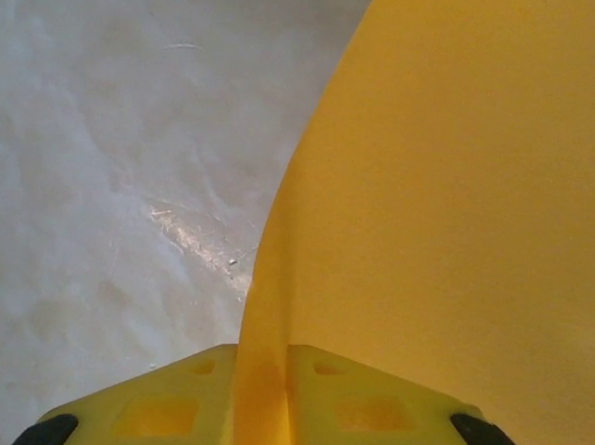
Question: To center the paper seen at 473,143 on the gripper's axis, what sideways and vertical motion is required?
Answer: 4.8 cm right / 3.8 cm up.

Question: remaining fingertip advance to the paper seen at 473,143?
Answer: 3.0 cm.

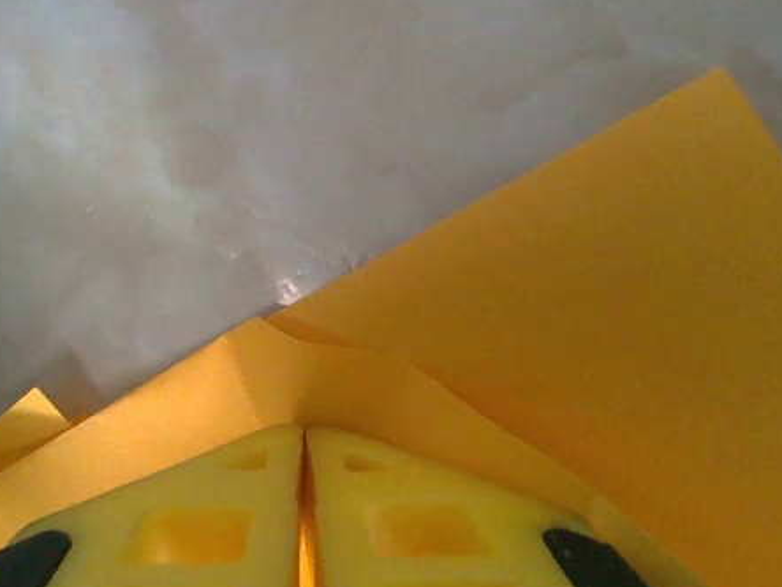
Question: To center the paper seen at 596,295 on the gripper's axis, what sideways and vertical motion is required?
Answer: 2.9 cm right / 3.3 cm up.

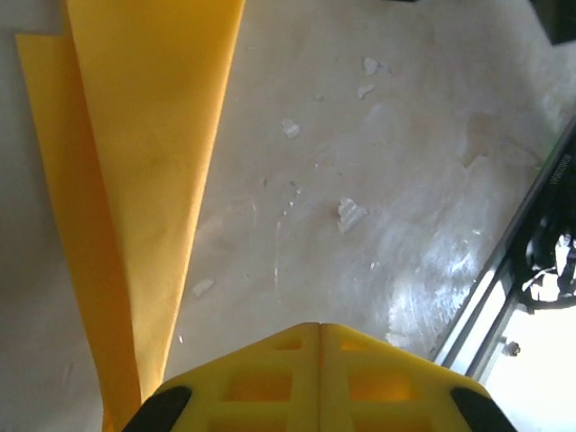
Question: To center the long folded strip seen at 136,147 on the gripper's axis, what sideways and vertical motion is required?
Answer: 4.5 cm left / 3.8 cm up.

